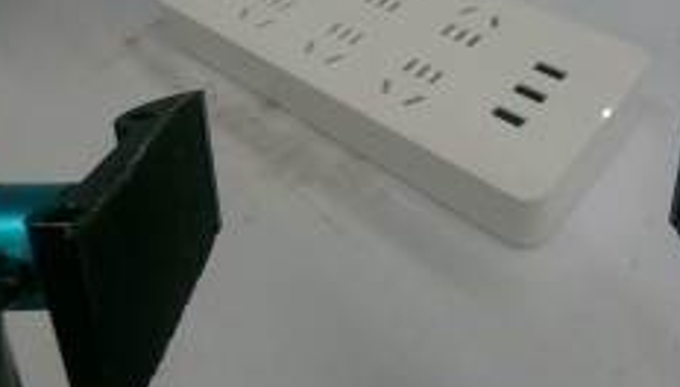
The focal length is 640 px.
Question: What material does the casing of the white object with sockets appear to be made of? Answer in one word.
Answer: Plastic

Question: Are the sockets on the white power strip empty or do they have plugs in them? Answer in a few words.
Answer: They look empty

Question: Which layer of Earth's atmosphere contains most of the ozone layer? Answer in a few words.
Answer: The stratosphere

Question: What's the z-distance of the strip seen at (x=405, y=63) from the camera (cm)? Digits only.
Answer: 24.7

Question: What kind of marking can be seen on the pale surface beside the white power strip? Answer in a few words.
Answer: A brownish smudge or stain

